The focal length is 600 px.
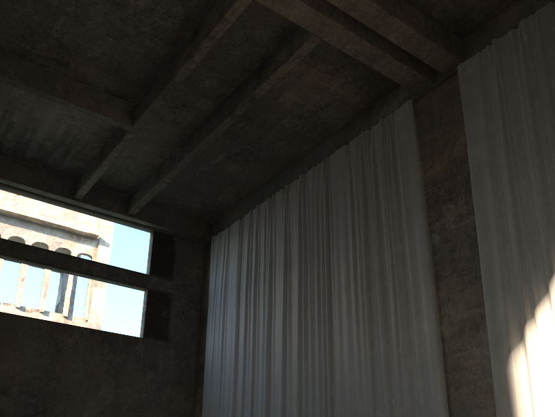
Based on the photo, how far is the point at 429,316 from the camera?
970 centimetres

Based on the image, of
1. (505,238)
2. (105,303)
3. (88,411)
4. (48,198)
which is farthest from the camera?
(105,303)

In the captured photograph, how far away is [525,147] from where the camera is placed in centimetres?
924

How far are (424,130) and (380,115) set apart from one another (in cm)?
151

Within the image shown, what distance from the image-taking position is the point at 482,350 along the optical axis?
885 cm

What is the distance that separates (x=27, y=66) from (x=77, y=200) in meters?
4.42

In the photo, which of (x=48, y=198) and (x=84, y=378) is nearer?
(x=84, y=378)

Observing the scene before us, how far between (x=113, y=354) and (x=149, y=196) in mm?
4080

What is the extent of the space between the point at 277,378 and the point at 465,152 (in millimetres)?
6061

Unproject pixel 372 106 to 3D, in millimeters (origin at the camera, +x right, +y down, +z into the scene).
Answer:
(2014, -2131, 13073)

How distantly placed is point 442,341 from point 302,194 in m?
5.47

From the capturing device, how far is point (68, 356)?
14292 mm

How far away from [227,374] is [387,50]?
27.1ft

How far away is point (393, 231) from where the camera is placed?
1100 cm

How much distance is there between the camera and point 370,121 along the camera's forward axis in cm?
1295

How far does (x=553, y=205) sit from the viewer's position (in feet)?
28.0

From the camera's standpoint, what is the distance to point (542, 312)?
8.06 meters

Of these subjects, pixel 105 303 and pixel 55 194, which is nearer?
pixel 55 194

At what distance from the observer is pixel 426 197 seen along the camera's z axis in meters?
10.9

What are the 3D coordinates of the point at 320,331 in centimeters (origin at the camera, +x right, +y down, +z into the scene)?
(86, 248, 1197)

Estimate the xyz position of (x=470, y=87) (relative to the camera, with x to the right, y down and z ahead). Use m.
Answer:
(3.33, -2.06, 10.57)

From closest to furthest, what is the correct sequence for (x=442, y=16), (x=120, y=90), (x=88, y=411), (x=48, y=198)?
(x=442, y=16), (x=120, y=90), (x=88, y=411), (x=48, y=198)

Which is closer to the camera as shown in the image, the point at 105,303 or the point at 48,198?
the point at 48,198
